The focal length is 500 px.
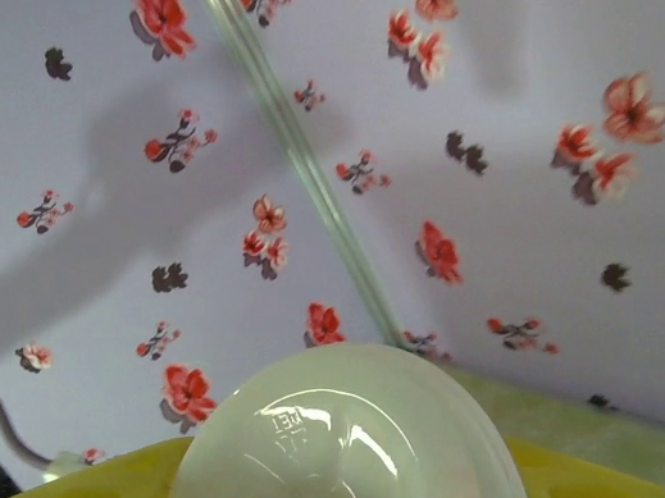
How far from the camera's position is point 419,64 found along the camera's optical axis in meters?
0.61

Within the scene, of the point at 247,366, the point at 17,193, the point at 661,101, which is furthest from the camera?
the point at 247,366

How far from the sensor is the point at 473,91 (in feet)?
1.91

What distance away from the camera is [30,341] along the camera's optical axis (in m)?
0.66

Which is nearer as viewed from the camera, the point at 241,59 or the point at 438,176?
the point at 438,176

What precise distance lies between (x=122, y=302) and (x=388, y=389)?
28.89 inches

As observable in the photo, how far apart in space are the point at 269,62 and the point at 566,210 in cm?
51.2

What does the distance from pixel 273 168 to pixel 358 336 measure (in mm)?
369

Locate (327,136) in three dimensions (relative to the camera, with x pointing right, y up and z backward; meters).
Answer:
(-0.008, 0.183, -0.821)

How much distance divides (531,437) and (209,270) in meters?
0.55

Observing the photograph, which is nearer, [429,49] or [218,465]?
[218,465]

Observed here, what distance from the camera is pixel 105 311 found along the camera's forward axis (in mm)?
717

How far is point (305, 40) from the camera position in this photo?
2.399 feet

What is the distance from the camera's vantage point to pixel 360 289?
0.98 m

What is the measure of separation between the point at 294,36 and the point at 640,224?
1.722ft

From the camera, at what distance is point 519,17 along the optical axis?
1.636 feet

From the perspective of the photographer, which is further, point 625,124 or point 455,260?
point 455,260

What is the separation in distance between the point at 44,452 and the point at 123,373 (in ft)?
0.48

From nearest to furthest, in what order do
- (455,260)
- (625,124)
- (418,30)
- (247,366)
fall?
(625,124), (418,30), (455,260), (247,366)

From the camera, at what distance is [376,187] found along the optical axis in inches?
31.83

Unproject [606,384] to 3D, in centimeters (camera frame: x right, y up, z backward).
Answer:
(38.3, -19.0, -68.7)

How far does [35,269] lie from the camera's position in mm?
663

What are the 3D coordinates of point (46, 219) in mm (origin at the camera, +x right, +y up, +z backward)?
(-385, 40, -668)
